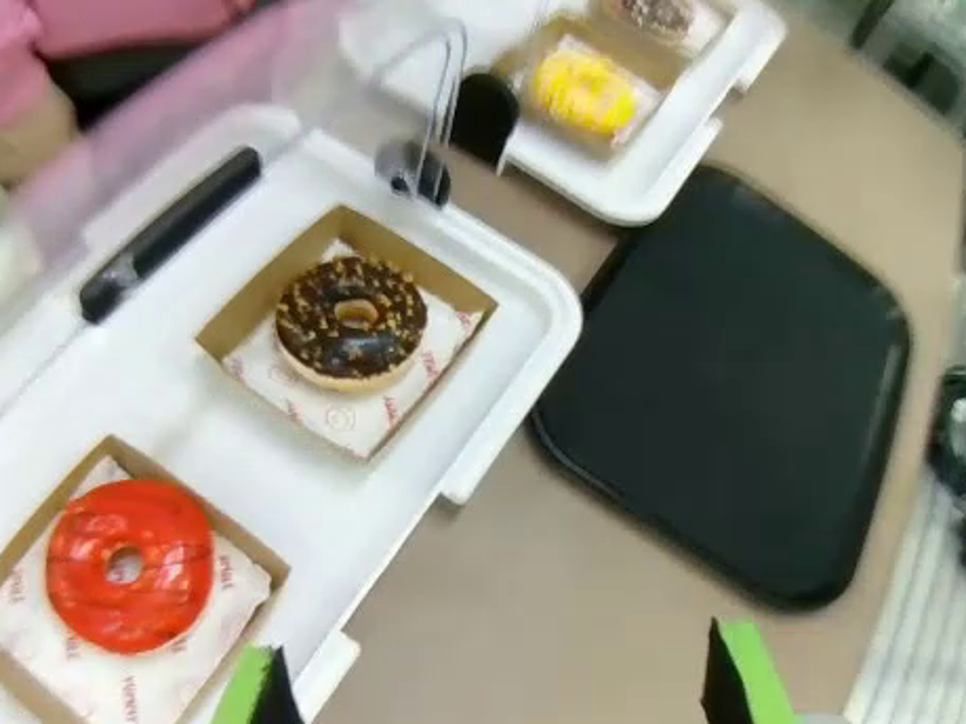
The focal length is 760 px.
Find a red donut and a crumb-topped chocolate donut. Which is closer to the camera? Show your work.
Red donut: pixel (131, 544), depth: about 37.1 cm
Crumb-topped chocolate donut: pixel (352, 318), depth: about 48.1 cm
Comparison: 37.1 < 48.1
Answer: red donut
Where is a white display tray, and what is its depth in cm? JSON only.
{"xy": [196, 421], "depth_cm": 44.4}
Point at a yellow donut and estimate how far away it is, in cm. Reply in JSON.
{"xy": [579, 87], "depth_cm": 59.3}
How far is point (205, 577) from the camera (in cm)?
37.5
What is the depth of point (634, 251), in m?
0.571
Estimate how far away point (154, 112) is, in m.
0.306
